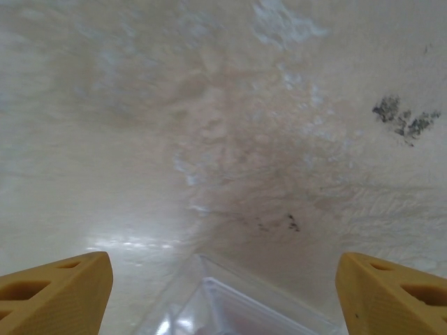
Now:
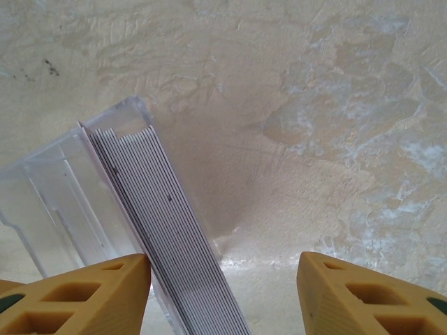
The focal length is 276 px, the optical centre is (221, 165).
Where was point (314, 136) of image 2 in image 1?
out of view
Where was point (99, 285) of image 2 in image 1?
on the gripper
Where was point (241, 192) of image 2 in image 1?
out of view
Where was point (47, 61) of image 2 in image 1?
[290, 216]
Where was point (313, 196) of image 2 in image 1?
out of view
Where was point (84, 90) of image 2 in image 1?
[321, 249]
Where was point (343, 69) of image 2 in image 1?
out of view
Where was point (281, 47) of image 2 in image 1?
out of view
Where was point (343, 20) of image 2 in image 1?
out of view
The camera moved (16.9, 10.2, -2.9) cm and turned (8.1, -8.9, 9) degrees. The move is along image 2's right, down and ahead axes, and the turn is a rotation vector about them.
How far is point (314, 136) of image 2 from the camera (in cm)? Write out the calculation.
In image 1: out of view, so can't triangulate
Depth by eye: about 15.5 cm
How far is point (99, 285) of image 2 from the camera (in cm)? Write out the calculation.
In image 1: it moves with the camera, so can't triangulate
Depth by eye: about 7.1 cm
